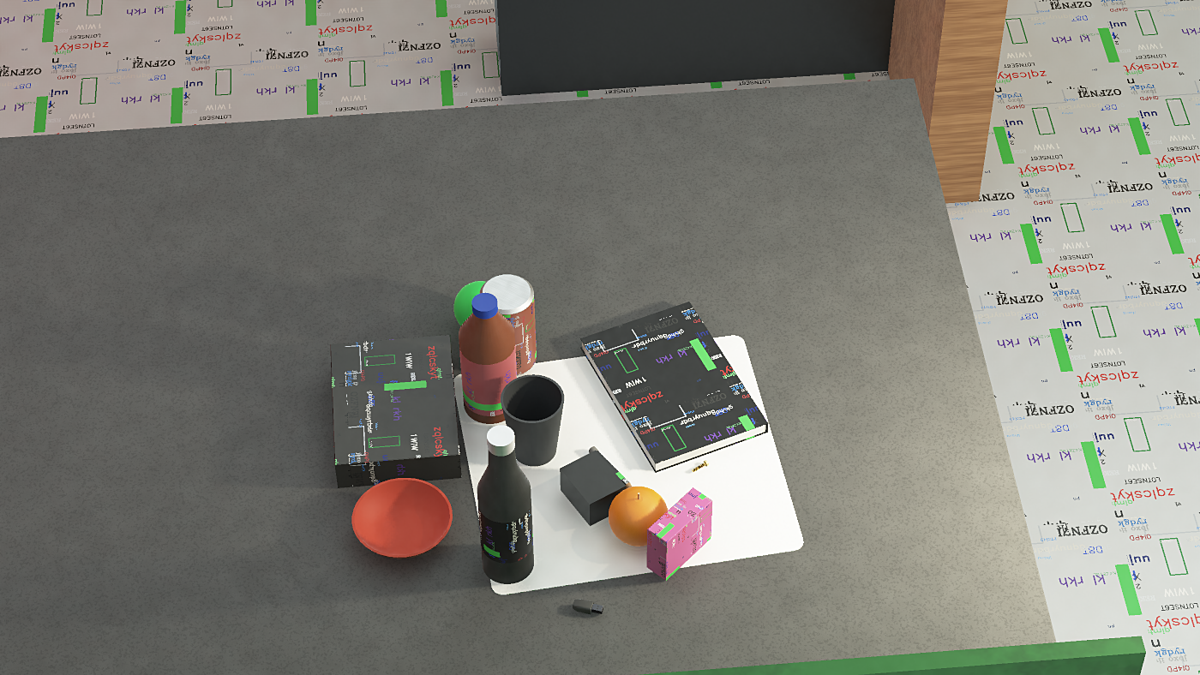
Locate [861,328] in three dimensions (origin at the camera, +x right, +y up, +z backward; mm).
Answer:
(327, 11, -3148)

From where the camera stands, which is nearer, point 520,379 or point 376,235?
point 520,379

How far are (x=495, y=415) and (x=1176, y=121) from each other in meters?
2.098

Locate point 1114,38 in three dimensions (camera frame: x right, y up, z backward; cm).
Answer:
(99.1, 57.5, -483.9)

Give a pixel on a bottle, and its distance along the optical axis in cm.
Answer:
[486, 359], 295.9 cm

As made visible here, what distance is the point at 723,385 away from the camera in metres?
3.062

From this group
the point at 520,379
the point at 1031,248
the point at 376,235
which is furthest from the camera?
the point at 1031,248

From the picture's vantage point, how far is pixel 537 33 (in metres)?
4.632

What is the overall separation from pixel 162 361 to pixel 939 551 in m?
0.985

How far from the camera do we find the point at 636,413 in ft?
9.954

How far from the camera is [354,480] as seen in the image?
2975 millimetres

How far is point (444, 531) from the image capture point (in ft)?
9.549

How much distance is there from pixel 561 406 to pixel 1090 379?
5.197 feet

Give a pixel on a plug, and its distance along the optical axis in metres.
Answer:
(587, 606), 2.853 metres

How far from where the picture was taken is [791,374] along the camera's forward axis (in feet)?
10.164

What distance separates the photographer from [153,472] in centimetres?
300.3

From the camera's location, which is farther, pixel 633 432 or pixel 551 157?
pixel 551 157

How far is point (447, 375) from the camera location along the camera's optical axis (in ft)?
9.978

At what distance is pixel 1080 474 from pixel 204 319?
1621 millimetres
